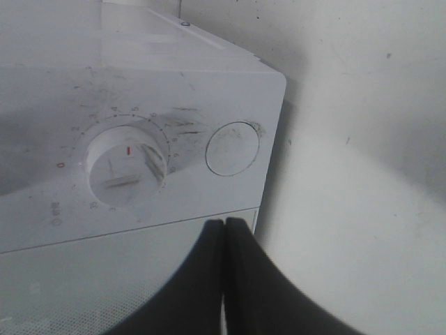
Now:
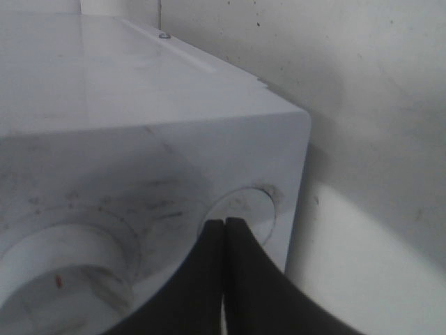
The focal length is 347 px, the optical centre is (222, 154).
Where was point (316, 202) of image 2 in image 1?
[289, 144]
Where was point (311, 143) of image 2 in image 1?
[288, 102]
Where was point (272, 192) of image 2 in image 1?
[257, 129]
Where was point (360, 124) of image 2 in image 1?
[318, 86]
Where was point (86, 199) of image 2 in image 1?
[142, 112]
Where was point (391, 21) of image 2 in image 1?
[339, 17]
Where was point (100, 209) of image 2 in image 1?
[149, 120]
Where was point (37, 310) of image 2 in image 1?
[115, 167]
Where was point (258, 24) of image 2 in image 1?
[257, 17]
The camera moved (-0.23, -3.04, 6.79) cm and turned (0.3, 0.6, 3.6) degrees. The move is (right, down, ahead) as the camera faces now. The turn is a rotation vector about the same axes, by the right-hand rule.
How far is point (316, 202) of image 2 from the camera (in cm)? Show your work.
Same point in image 1: (289, 144)
Lens distortion: small
Without the rotation = (289, 144) rotated by (-0.3, -0.6, -3.6) degrees = (285, 142)
Shift in y = 142 - 202 = -60 px
Pixels from centre = 142 - 154 = -12 px
Depth = (focal length * move down - pixels from centre * move ahead) / shift = (347 * (-3.04) - (-12) * 6.79) / (-60) = (-1054.88 - (-81.48)) / (-60) = -973.4 / (-60) = 16.2 cm
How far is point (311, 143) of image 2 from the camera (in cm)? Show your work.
Same point in image 1: (288, 102)
Lens distortion: small
Without the rotation = (288, 102) rotated by (-0.3, -0.6, -3.6) degrees = (281, 100)
Shift in y = 100 - 143 = -43 px
Pixels from centre = 100 - 154 = -54 px
Depth = (focal length * move down - pixels from centre * move ahead) / shift = (347 * (-3.04) - (-54) * 6.79) / (-43) = (-1054.88 - (-366.66)) / (-43) = -688.22 / (-43) = 16.0 cm
